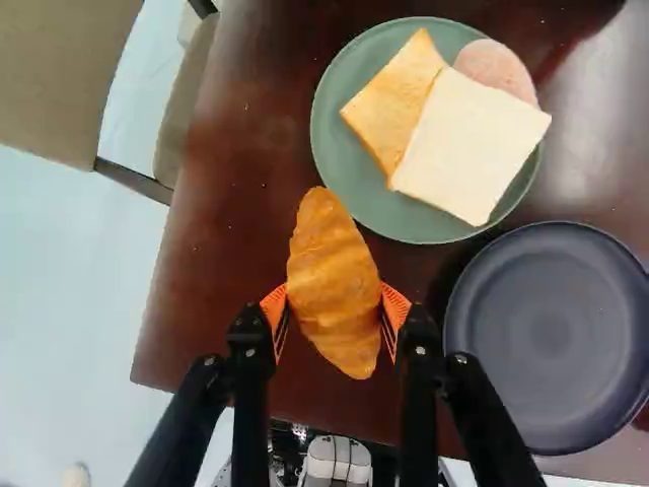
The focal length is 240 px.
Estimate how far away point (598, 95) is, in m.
0.281
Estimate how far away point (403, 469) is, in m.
0.078
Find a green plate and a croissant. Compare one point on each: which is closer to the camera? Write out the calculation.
Green plate: at (348, 169), depth ≈ 27.7 cm
Croissant: at (332, 283), depth ≈ 15.1 cm
Compare the depths: 15.1 < 27.7
Closer to the camera: croissant
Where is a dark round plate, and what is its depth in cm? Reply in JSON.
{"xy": [549, 304], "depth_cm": 27.3}
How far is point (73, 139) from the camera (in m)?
0.415
